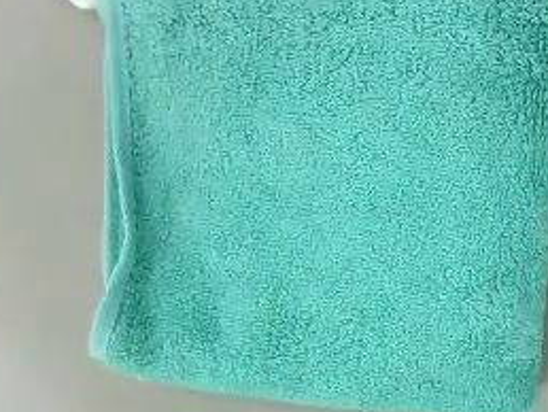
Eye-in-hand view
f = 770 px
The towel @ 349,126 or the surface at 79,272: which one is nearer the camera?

towel @ 349,126

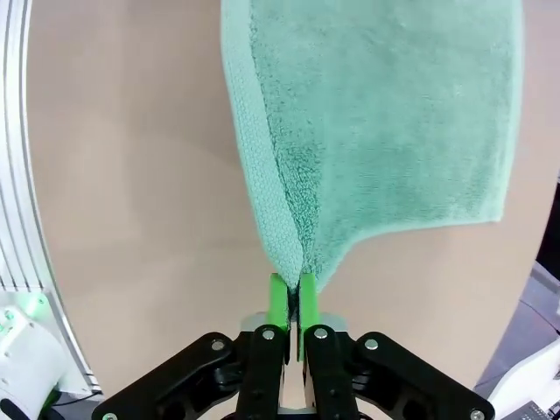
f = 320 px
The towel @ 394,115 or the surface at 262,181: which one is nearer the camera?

surface at 262,181

